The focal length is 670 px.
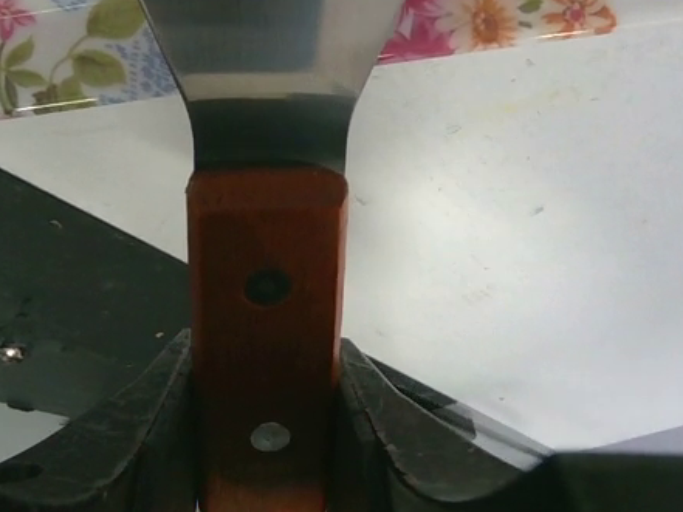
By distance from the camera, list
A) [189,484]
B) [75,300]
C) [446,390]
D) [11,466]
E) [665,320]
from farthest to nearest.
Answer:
[446,390] → [665,320] → [75,300] → [189,484] → [11,466]

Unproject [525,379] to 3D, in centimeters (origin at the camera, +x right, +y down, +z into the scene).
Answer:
(9.5, 6.5, 36.1)

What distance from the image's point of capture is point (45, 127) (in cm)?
14.6

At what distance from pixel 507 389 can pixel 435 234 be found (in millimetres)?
179

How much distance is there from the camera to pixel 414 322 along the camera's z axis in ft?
0.89

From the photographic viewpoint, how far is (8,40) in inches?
4.79

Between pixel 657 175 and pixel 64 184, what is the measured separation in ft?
0.55

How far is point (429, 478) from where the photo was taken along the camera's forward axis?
7.1 centimetres

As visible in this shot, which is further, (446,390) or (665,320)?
(446,390)

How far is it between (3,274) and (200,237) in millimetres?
125

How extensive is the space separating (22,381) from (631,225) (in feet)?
0.77

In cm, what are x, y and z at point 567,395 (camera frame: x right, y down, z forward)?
(12.8, 8.0, 39.6)

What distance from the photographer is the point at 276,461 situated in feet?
0.37

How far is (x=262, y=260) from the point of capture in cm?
10.0

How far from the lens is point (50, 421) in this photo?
0.996ft

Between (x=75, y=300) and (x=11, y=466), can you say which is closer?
(x=11, y=466)

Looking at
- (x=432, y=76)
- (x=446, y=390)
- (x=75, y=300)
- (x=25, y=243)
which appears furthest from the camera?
(x=446, y=390)

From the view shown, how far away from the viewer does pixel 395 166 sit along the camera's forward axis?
0.18m

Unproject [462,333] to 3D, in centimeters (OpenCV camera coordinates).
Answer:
(5.0, 3.3, 29.1)

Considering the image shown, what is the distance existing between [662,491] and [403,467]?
0.04 metres

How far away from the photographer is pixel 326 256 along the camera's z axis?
0.331 feet

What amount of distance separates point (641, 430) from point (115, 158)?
464mm

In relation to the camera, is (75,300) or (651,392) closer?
(75,300)
